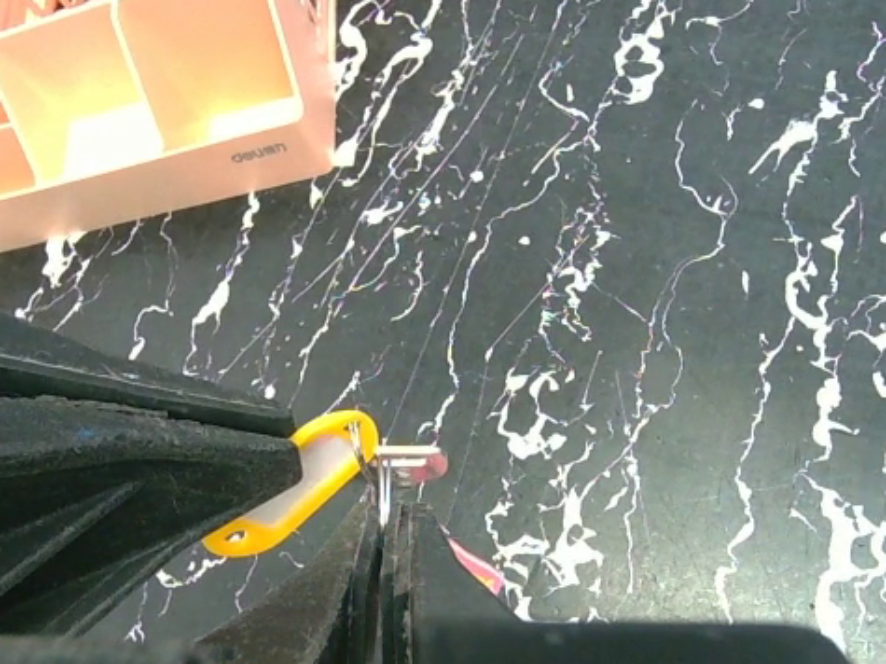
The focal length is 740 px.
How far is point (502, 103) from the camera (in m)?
0.386
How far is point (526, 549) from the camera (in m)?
0.306
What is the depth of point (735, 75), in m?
0.351
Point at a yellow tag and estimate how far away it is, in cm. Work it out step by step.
Location: (327, 444)
Edge pixels: (223, 556), (366, 414)
Apparent size = sqrt((366 - 223)**2 + (556 - 414)**2) = 202 px
True size ~ 4.4 cm
Depth = focal length * true size / apparent size = 740 * 4.4 / 202 = 16.1 cm
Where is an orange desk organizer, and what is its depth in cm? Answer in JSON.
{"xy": [8, 114], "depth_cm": 39.2}
